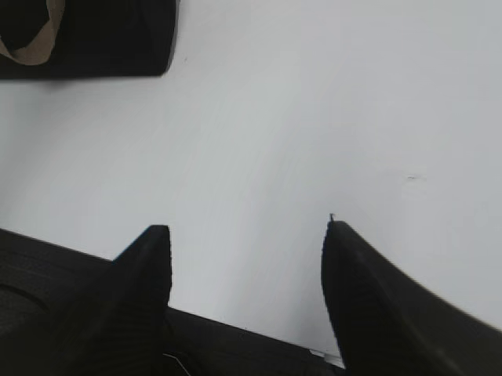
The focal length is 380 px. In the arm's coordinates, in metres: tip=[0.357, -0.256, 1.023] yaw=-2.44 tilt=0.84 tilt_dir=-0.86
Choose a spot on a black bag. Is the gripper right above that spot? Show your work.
Black bag: pixel (110, 40)
Spot straight below the gripper: (246, 312)
Offset right in the image ≈ -0.136 m
Offset up in the image ≈ 0.259 m
Image right, in the arm's axes = (cos(yaw), sin(yaw)) = (cos(-2.44), sin(-2.44)) = (-0.764, -0.645)
Image up, in the arm's axes = (-sin(yaw), cos(yaw)) = (0.645, -0.764)
Move = offset right * image right + offset up * image up = -0.136 * (-0.764, -0.645) + 0.259 * (0.645, -0.764) = (0.271, -0.110) m
Goal = tip + move = (0.357, -0.256) + (0.271, -0.110) = (0.628, -0.366) m
Length of the move = sqrt(0.271^2 + (-0.110)^2) = 0.292 m
Lined up (within 0.02 m)? 0.292 >= 0.02, so no
